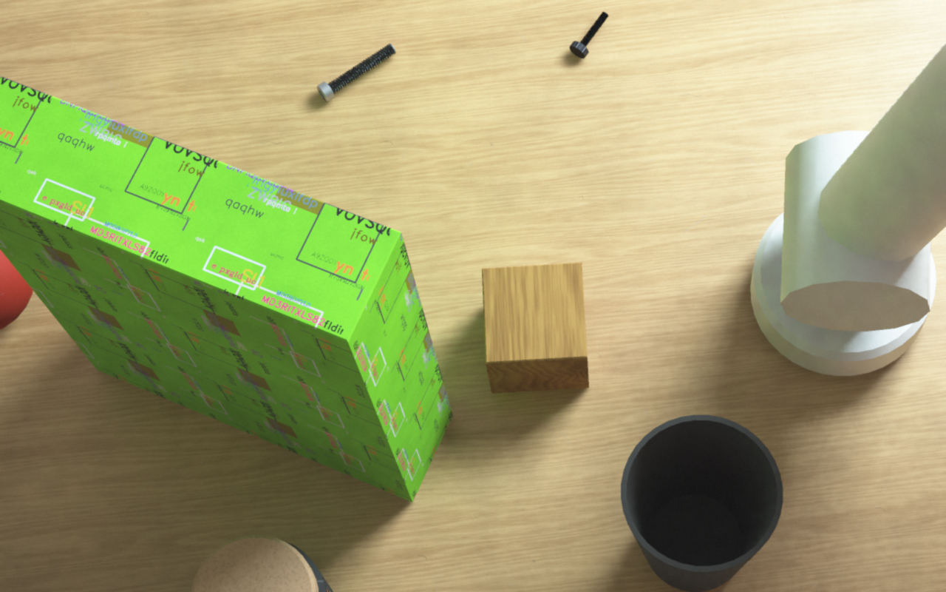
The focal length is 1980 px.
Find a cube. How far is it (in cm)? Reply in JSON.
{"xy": [535, 328], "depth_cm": 111.8}
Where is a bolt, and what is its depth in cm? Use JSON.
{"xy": [582, 45], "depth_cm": 122.9}
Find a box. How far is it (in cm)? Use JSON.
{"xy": [223, 290], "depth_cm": 89.1}
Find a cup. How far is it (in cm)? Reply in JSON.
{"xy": [701, 499], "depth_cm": 113.2}
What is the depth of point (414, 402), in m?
1.053
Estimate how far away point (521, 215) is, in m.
1.205
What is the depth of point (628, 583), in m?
1.122
